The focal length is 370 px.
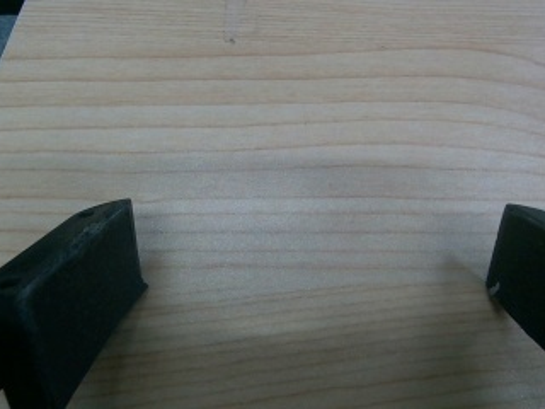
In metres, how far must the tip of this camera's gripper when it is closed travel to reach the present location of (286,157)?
0.023

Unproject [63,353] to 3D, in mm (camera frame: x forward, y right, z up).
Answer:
(63, -36, -25)

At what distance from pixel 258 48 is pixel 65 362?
114 mm

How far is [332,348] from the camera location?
9.2 centimetres

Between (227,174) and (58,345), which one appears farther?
(227,174)

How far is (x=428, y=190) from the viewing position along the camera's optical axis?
0.110 metres

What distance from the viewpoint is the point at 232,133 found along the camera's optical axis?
0.119 metres

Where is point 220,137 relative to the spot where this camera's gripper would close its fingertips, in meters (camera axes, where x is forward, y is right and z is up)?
(0.006, -0.028, 0.029)

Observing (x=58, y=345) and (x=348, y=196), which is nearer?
(x=58, y=345)

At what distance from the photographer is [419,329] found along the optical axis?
0.094m

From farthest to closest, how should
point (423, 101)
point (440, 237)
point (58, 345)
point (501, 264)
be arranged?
point (423, 101) > point (440, 237) > point (501, 264) > point (58, 345)

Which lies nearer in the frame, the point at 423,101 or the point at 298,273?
the point at 298,273

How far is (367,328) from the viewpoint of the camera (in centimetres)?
9.4

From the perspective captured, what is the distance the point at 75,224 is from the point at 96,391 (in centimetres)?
4.3

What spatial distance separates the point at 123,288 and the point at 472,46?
0.464ft

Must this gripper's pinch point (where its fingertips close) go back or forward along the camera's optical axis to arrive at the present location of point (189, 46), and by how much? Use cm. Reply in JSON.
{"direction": "forward", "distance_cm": 2.1}

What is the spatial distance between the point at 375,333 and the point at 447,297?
0.072 feet

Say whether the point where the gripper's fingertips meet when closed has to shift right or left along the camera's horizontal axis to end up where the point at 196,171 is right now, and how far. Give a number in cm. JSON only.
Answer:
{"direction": "left", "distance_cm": 3.5}

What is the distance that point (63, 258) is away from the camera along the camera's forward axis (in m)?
0.064

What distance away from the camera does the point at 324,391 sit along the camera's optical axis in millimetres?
88

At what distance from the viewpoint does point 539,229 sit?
7.3 centimetres

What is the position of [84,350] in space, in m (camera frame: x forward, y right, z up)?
(0.068, -0.035, -0.027)

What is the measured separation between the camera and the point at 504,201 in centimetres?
10.8

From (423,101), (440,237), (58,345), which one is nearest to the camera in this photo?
(58,345)

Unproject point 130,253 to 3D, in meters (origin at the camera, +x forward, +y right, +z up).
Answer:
(0.082, -0.031, -0.011)

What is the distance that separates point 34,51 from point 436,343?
16.1 centimetres

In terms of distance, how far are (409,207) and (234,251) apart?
0.173ft
